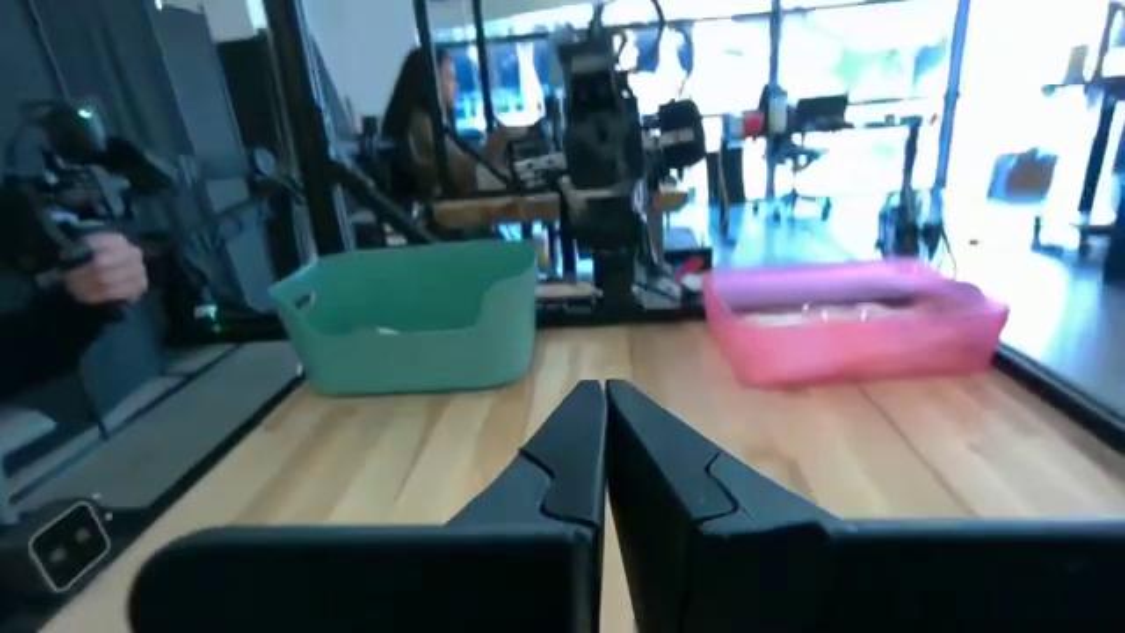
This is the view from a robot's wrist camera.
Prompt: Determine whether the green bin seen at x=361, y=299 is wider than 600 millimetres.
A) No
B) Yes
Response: A) No

